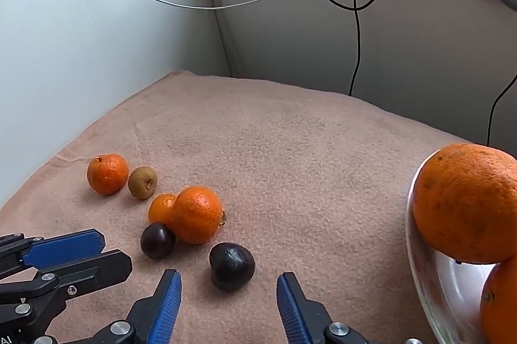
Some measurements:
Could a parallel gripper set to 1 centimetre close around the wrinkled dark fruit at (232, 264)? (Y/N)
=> N
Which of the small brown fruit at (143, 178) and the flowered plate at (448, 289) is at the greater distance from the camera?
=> The small brown fruit
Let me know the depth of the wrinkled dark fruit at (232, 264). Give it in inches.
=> 6 inches
